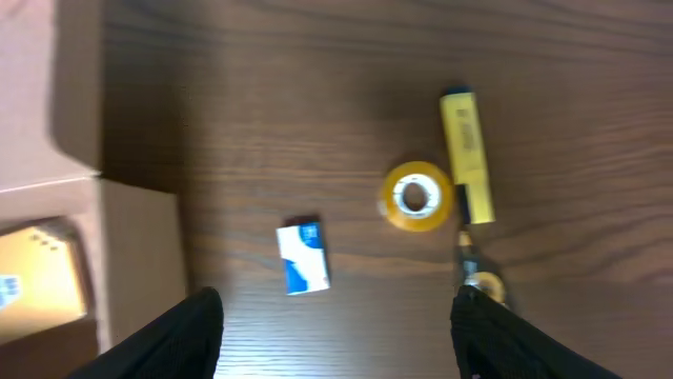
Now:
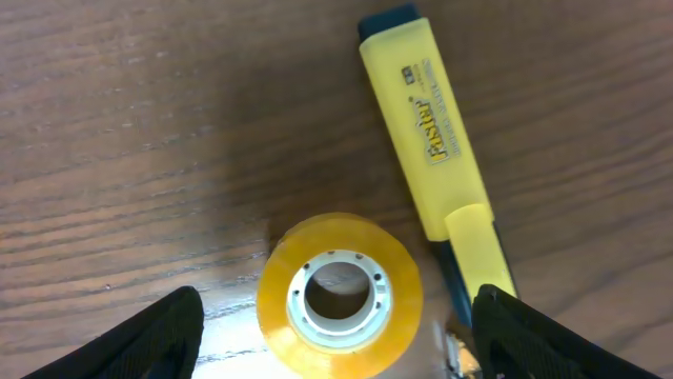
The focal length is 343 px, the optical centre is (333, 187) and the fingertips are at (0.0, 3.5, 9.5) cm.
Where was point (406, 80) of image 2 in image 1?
[458, 115]
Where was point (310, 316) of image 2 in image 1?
[403, 204]
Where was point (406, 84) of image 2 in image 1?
[457, 116]
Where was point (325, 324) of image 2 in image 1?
[409, 208]
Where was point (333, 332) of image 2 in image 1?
[412, 210]
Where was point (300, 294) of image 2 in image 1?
[398, 194]
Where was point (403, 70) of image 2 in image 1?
[457, 110]
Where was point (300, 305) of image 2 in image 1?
[398, 199]
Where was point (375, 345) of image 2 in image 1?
[428, 218]
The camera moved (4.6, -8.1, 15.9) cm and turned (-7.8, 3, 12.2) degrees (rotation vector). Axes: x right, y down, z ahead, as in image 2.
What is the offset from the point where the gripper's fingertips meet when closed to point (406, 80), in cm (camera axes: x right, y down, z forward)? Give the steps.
Match in image 1: (458, 115)
Lens distortion: small, but the parallax is too slight for a reliable depth
Depth by eye ≈ 11.5 cm
Right of the camera = (x − centre x) × depth / focal length = (406 − 333) × 11.5 / 343 = 2.4 cm
Down from the camera = (y − centre y) × depth / focal length = (80 − 187) × 11.5 / 343 = -3.6 cm
Offset = (right, down, depth) − fingertips = (2.4, -3.6, 11.5) − (0.0, 3.5, 9.5) = (2.4, -7.1, 2.0) cm
Would the fingertips close on that exact spot? no
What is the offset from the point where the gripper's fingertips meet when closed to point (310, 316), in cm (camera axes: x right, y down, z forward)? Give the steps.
Match in image 1: (403, 204)
Lens distortion: small
Without the rotation = (403, 204) rotated by (7.8, -3, -12.2) degrees = (382, 144)
Shift in y = 144 − 316 = -172 px
Pixels from centre = 144 − 187 = -43 px
Depth = (focal length × move down − pixels from centre × move ahead) / shift = (343 × (-8.1) − (-43) × 15.9) / (-172) = (-2778.3 − (-683.7)) / (-172) = -2094.6 / (-172) = 12.2 cm
Right of the camera = (x − centre x) × depth / focal length = (310 − 333) × 12.2 / 343 = -0.8 cm
Down from the camera = (y − centre y) × depth / focal length = (316 − 187) × 12.2 / 343 = 4.6 cm
Offset = (right, down, depth) − fingertips = (-0.8, 4.6, 12.2) − (0.0, 3.5, 9.5) = (-0.8, 1.1, 2.7) cm
Would the fingertips close on that exact spot? no
